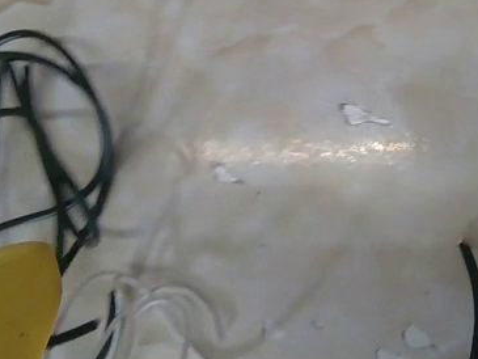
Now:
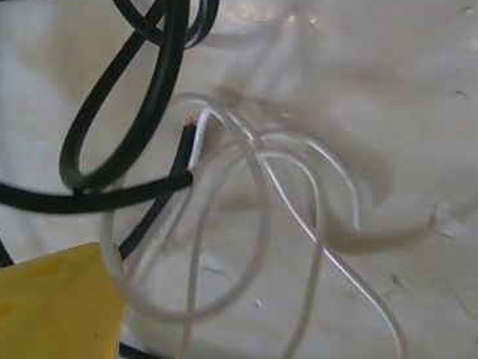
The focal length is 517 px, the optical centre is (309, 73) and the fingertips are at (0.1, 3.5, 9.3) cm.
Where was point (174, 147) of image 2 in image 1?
[105, 306]
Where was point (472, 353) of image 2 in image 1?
out of view
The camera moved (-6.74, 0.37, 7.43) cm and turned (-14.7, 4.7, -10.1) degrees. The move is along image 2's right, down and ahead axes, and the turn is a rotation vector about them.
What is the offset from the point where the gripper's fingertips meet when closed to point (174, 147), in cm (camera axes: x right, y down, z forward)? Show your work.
Same point in image 1: (105, 306)
Lens distortion: small
Without the rotation = (105, 306) rotated by (14.7, -4.7, 10.1) degrees = (45, 126)
Parallax in x = 45 - 174 = -129 px
Pixels from centre = 45 - 309 = -264 px
Depth = (focal length * move right - pixels from centre * move ahead) / parallax = (517 * (-6.74) - (-264) * 7.43) / (-129) = (-3484.58 - (-1961.52)) / (-129) = -1523.06 / (-129) = 11.8 cm
Right of the camera = (x - centre x) * depth / focal length = (174 - 309) * 11.8 / 517 = -3.1 cm
Down from the camera = (y - centre y) * depth / focal length = (147 - 73) * 11.8 / 517 = 1.7 cm
From the fingertips = (right, down, depth) - fingertips = (-3.1, 1.7, 11.8) - (0.1, 3.5, 9.3) = (-3.2, -1.8, 2.5) cm
Would closing now pinch that exact spot? no
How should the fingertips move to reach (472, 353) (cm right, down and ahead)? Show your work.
Same point in image 1: out of view, so can't triangulate
Estimated depth ~ 11.2 cm
Right of the camera = (x - centre x) * depth / focal length = (472 - 309) * 11.2 / 517 = 3.5 cm
Down from the camera = (y - centre y) * depth / focal length = (353 - 73) * 11.2 / 517 = 6.1 cm
From the fingertips = (right, down, depth) - fingertips = (3.5, 6.1, 11.2) - (0.1, 3.5, 9.3) = (3.4, 2.6, 1.9) cm
Would closing now pinch that exact spot? no
